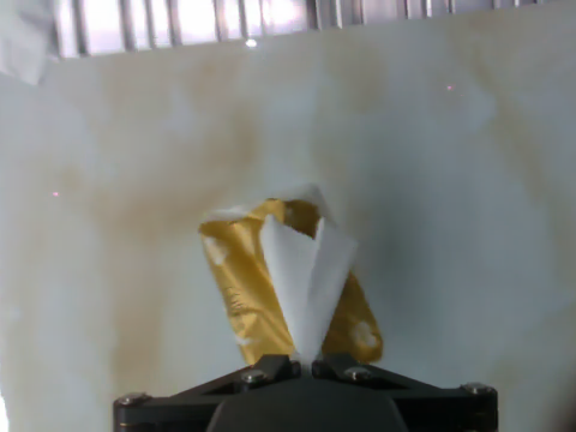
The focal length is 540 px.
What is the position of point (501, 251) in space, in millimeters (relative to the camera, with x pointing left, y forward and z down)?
(-195, 488, 32)

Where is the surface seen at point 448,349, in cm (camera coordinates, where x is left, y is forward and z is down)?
(-14.7, 49.3, 12.3)

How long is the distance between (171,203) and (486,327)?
30.7cm

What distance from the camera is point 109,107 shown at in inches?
18.83

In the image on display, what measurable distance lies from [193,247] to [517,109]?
0.32 m

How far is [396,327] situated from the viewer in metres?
0.49

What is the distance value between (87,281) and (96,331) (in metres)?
0.04

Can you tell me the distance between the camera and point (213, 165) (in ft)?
1.58

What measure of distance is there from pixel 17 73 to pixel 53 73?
2.9 cm

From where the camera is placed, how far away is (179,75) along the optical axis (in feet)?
1.57

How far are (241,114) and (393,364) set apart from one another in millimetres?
264

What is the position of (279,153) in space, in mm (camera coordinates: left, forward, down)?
(8, 481, -56)

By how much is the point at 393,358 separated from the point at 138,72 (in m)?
0.34

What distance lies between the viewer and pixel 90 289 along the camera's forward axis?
0.49m

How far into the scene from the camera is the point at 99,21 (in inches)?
18.70

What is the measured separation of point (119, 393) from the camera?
0.49 metres

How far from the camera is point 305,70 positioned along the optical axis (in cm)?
47.8

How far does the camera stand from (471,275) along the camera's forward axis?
19.26 inches
